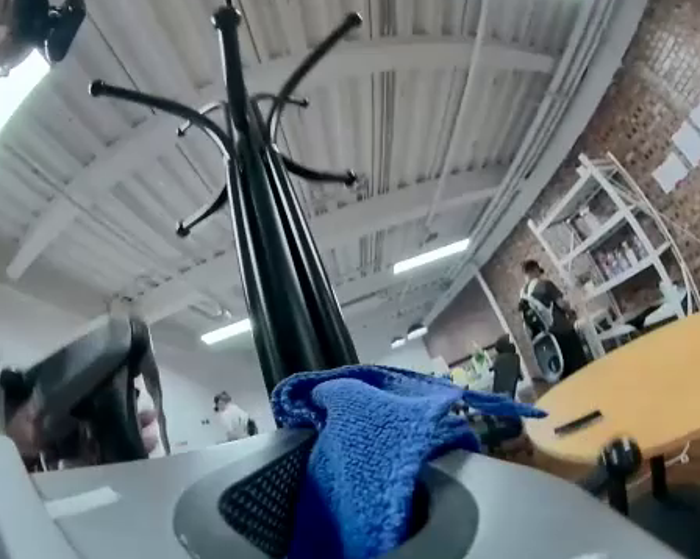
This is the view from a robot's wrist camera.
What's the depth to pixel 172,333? About 11 feet
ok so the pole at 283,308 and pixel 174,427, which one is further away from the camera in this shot Pixel 174,427
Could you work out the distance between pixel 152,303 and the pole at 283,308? About 11 feet
